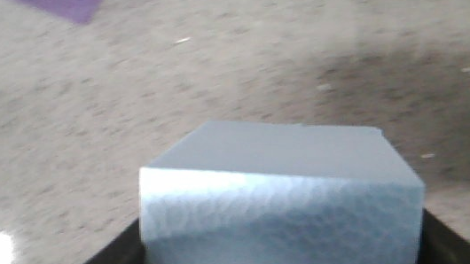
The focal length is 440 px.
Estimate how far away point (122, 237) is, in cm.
9.3
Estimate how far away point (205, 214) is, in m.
0.092
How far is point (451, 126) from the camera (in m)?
0.219
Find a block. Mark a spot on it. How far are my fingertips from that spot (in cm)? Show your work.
Where the fingertips would meet: pixel (287, 230), depth ≈ 11.7 cm
Block: pixel (281, 228), depth ≈ 9.1 cm
Ahead = object depth − fingertip depth = 9.1 − 11.7 = -2.6 cm
Right of the fingertips ≈ -0.2 cm
Down from the fingertips ≈ -0.8 cm
Straight-line distance = √(ahead² + right² + down²) = √((-2.6)² + (-0.2)² + (-0.8)²) = 2.7 cm
